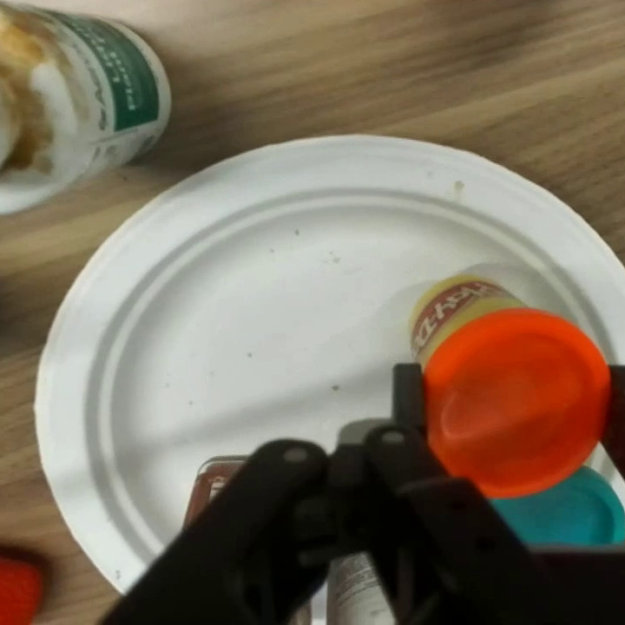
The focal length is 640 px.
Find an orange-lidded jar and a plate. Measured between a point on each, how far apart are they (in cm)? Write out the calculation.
Orange-lidded jar: pixel (514, 365), depth ≈ 15.6 cm
Plate: pixel (228, 341), depth ≈ 22.6 cm
Difference in the image plane ≈ 8.9 cm
Depth difference = 22.6 − 15.6 = 7.0 cm
Straight-line distance = √(difference in the image plane² + depth difference²) = √(8.9² + 7.0²) = 11.3 cm
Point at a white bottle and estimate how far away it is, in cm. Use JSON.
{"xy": [9, 98], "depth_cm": 11.7}
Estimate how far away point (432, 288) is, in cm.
21.9
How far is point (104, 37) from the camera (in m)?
0.16
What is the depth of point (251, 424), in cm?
24.1
